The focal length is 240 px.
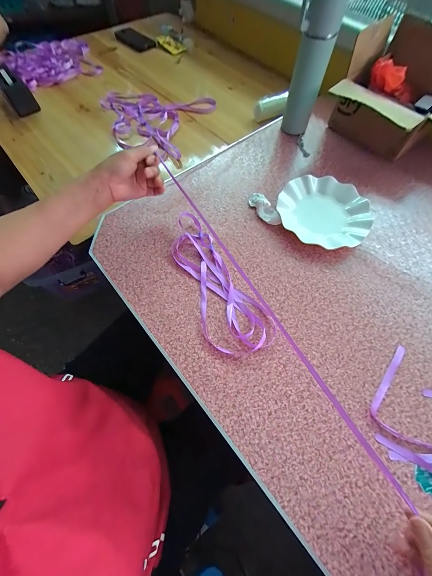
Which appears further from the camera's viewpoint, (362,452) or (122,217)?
(122,217)

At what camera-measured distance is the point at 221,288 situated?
427 mm

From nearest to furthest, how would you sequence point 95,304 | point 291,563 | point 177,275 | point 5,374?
point 5,374 → point 177,275 → point 291,563 → point 95,304

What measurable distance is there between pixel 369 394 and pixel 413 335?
0.13 metres

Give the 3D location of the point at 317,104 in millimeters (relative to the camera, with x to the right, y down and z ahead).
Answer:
(279, -508, 663)

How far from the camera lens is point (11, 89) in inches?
27.99

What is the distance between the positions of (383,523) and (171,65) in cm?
123.4

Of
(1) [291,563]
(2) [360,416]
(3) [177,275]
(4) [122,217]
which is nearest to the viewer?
(2) [360,416]

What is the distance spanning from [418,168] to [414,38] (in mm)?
265

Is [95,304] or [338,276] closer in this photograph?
[338,276]

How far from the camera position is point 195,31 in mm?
786

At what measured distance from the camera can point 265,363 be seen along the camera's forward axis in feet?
1.23

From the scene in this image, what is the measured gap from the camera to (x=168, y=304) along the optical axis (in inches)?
16.41

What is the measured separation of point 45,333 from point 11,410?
121.7 cm

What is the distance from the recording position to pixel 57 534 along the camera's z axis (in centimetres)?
17.4

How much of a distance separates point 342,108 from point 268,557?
1347 mm

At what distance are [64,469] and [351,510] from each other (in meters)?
0.34

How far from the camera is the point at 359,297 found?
0.42m

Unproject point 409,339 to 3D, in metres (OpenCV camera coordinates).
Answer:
(0.317, 0.084, 0.393)

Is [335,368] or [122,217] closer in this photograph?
[335,368]

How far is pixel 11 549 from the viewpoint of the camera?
151 mm

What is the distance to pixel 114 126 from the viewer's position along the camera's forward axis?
2.159 feet

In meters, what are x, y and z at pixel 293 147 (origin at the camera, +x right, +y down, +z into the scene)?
(0.191, -0.344, 0.590)
